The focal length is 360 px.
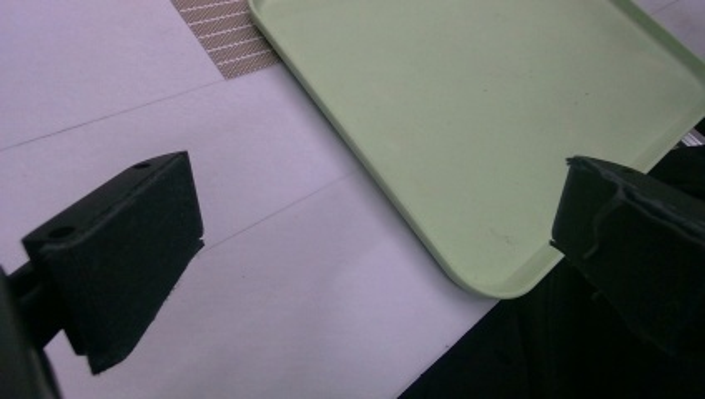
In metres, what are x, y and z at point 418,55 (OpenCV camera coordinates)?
(0.049, -0.109, 0.272)

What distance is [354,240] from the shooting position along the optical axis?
0.197 m

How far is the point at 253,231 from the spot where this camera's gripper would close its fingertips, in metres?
0.097

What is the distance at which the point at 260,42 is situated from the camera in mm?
244

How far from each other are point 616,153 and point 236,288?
291 millimetres

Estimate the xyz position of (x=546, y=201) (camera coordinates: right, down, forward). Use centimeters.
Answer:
(12.8, 0.1, 23.9)

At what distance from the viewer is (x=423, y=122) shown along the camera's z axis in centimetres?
24.3

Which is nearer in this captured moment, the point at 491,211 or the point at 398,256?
the point at 398,256

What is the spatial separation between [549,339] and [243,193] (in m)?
0.189

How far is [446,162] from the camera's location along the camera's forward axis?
0.232 m

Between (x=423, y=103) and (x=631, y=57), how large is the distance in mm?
250

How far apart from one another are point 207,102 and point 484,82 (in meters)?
0.201

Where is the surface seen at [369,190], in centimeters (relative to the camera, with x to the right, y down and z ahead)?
(1.0, -0.6, 21.4)

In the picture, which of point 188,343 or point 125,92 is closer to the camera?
point 188,343

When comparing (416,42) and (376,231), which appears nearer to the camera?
(376,231)

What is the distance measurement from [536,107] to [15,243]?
12.87 inches

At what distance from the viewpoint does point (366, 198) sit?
21.0 centimetres

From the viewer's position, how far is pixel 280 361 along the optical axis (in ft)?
0.529

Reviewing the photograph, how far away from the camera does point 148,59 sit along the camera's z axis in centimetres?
21.5

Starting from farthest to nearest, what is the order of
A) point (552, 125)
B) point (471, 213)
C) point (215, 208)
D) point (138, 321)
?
point (552, 125) → point (471, 213) → point (215, 208) → point (138, 321)

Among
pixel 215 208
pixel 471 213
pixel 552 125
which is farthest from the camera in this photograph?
pixel 552 125

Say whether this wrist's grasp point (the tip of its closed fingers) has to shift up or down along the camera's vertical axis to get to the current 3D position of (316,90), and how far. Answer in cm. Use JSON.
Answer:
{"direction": "up", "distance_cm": 6.3}

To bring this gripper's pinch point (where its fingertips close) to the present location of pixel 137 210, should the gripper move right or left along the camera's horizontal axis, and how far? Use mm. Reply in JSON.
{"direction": "left", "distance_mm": 45}

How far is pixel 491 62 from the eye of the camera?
0.290 metres

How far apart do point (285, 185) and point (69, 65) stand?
0.453 feet

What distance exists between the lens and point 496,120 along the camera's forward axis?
26.1cm

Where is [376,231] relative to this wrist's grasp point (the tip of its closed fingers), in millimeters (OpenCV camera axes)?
(9, 23, 95)
